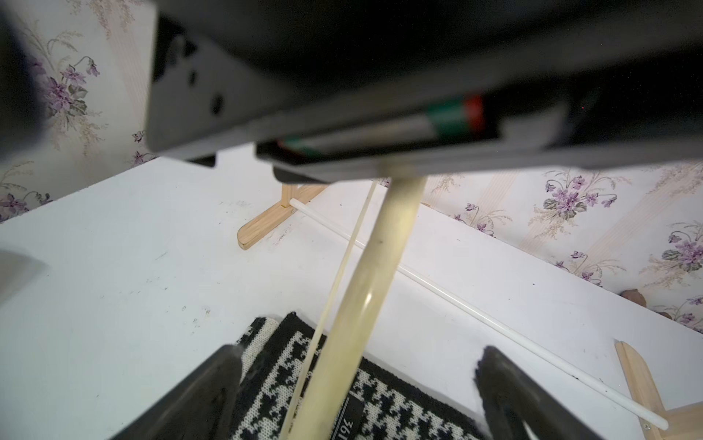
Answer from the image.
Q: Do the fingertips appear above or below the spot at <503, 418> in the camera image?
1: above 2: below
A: 1
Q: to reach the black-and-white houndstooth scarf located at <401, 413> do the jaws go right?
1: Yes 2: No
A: 1
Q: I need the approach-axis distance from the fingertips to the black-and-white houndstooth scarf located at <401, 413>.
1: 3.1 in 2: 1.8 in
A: 1
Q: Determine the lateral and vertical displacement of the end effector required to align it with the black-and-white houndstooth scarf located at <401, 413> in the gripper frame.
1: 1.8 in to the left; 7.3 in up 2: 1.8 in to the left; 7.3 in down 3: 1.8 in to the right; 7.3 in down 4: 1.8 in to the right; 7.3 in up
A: 3
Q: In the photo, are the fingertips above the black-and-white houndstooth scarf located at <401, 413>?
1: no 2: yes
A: 2
